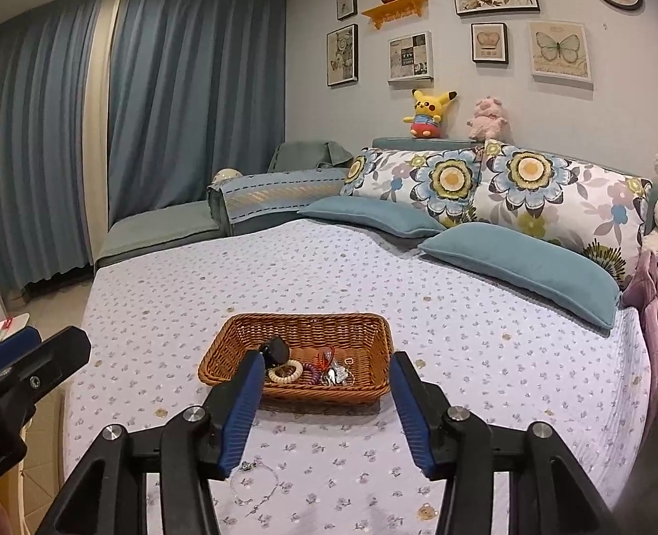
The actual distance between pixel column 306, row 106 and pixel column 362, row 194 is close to 4 feet.
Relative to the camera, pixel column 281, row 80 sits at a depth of 8 feet.
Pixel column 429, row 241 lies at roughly 3 feet from the camera.
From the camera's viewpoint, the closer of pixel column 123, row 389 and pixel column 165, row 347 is pixel column 123, row 389.
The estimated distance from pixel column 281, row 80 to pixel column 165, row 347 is 9 feet.
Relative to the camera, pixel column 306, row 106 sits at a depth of 7 feet.
